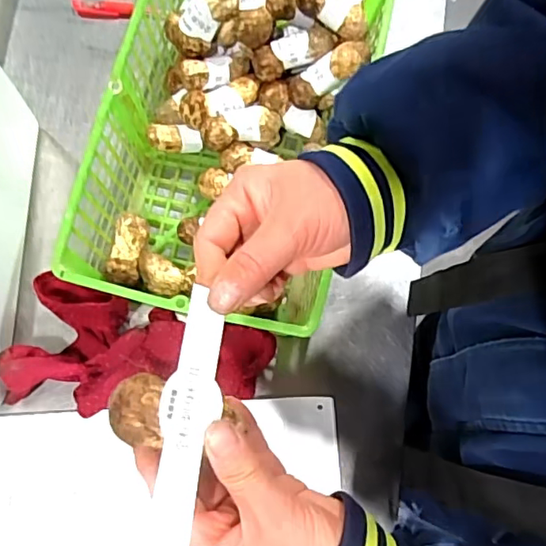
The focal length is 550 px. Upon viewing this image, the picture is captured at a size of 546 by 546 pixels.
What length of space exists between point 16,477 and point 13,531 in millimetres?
46

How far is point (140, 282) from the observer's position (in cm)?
50.6

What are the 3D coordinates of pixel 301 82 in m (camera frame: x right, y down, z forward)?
(0.025, -0.171, 0.516)

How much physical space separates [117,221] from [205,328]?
26.0 centimetres

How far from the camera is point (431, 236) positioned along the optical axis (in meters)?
0.295

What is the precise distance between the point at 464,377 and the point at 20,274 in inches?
15.98

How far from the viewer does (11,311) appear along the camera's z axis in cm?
49.0

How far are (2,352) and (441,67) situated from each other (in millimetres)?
402

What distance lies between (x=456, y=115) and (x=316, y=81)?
263 millimetres

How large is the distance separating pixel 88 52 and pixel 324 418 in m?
0.451

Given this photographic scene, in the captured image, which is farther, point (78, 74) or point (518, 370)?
point (78, 74)

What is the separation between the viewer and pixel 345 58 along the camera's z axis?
49.8 centimetres

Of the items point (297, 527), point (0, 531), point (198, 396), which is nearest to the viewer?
point (297, 527)

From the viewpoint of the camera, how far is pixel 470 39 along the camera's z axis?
0.292m

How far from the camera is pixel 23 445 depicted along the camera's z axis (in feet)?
1.539

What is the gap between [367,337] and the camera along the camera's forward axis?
1.730 ft

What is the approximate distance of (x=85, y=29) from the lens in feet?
1.958

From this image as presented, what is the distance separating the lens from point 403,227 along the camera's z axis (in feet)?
1.005

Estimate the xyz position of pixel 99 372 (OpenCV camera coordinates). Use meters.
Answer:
(-0.153, 0.088, 0.469)

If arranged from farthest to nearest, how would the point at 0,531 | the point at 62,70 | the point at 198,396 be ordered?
the point at 62,70 > the point at 0,531 > the point at 198,396

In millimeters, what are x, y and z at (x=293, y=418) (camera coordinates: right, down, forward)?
(19, 133, 485)

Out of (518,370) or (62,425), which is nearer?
(518,370)

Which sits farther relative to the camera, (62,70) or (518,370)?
(62,70)
